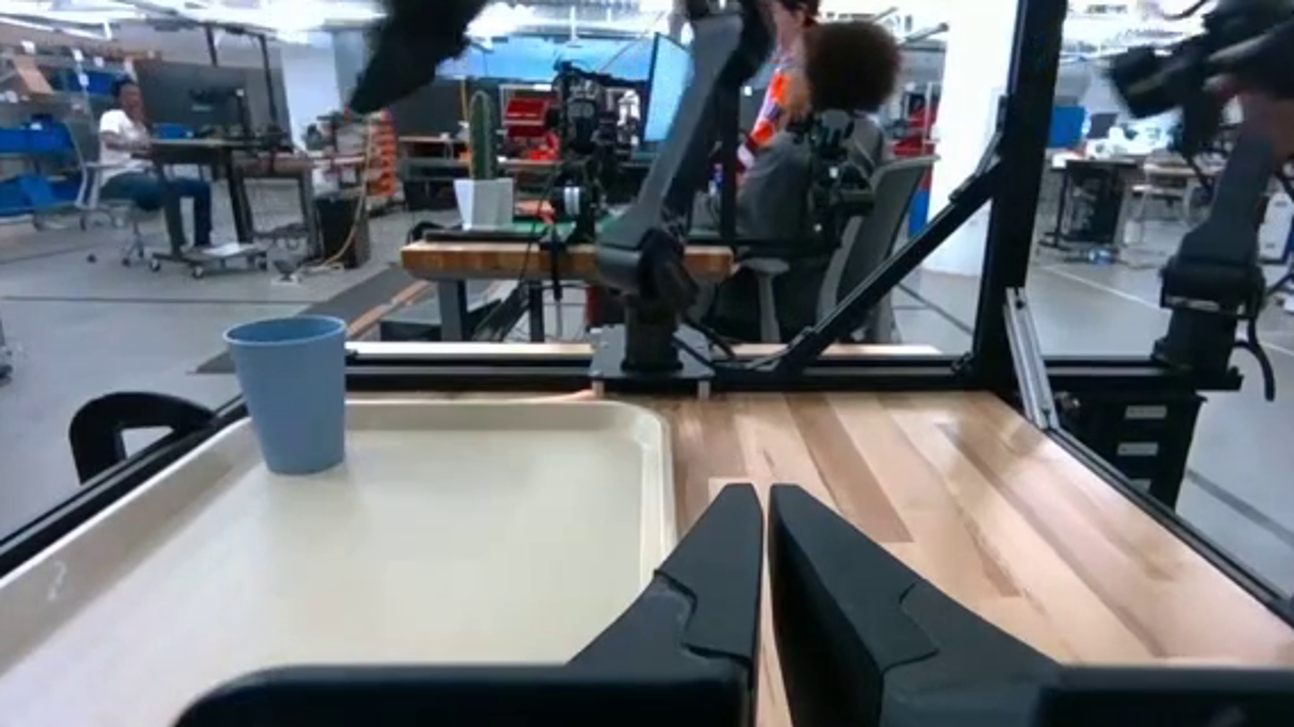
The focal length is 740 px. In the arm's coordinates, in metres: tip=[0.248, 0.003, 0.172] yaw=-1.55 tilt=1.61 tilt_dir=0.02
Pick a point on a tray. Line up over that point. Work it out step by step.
Tray: at (468, 548)
Going straight down, the gripper lands: below the picture
Offset right in the picture ≈ -0.164 m
Offset up in the picture ≈ 0.318 m
Picture right, in the arm's axes = (cos(yaw), sin(yaw)) = (cos(-1.55), sin(-1.55)) = (0.021, -1.000)
Picture up, in the arm's axes = (-sin(yaw), cos(yaw)) = (1.000, 0.021)
Move = offset right * picture right + offset up * picture up = -0.164 * (0.021, -1.000) + 0.318 * (1.000, 0.021) = (0.315, 0.171) m
Goal = tip + move = (0.248, 0.003) + (0.315, 0.171) = (0.563, 0.174) m
Distance to move = sqrt(0.315^2 + 0.171^2) = 0.358 m
Lined up already (within 0.02 m)? 0.358 >= 0.02, so no
